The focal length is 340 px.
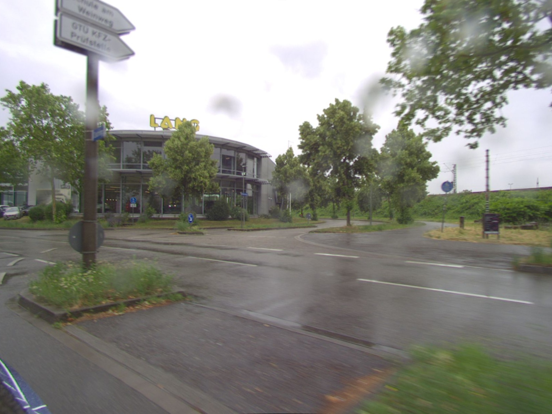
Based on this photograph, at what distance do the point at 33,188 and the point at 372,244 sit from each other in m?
61.3

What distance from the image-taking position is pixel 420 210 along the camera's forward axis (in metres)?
72.2

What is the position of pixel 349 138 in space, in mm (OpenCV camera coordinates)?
(4778, -4351, 22265)

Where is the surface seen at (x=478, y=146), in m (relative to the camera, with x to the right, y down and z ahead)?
(7.70, -2.23, 12.90)

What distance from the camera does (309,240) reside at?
1594 cm

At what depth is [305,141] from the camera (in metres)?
23.2

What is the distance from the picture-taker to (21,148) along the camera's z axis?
1084 inches

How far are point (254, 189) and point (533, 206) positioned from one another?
32542mm

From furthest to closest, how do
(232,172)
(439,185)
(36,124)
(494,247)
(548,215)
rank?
(232,172) → (548,215) → (36,124) → (439,185) → (494,247)

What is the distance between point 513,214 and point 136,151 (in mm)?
46437

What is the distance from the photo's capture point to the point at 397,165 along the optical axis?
33566 millimetres

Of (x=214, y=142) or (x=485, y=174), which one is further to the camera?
(x=214, y=142)

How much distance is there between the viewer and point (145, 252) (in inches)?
474

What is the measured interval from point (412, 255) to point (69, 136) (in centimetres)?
3037

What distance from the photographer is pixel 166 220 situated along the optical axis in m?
38.0

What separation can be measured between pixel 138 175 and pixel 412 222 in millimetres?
30476

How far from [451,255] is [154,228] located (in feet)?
86.1

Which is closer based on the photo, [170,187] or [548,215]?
[170,187]

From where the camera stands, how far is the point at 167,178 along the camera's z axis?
104ft

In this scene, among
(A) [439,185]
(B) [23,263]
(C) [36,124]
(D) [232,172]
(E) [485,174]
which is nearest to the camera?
(B) [23,263]

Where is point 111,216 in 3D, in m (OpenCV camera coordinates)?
(-17.52, 1.02, 37.07)

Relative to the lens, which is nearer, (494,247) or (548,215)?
(494,247)

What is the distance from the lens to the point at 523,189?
187 ft
